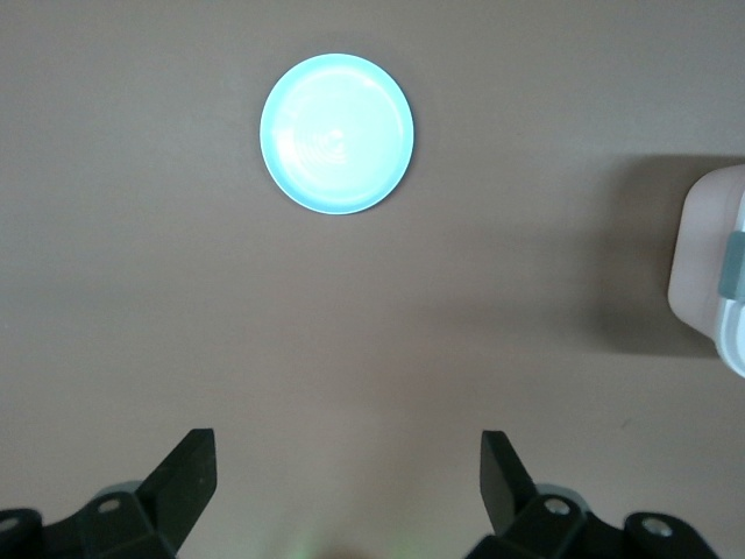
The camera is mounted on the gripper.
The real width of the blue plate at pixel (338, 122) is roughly 19 cm.
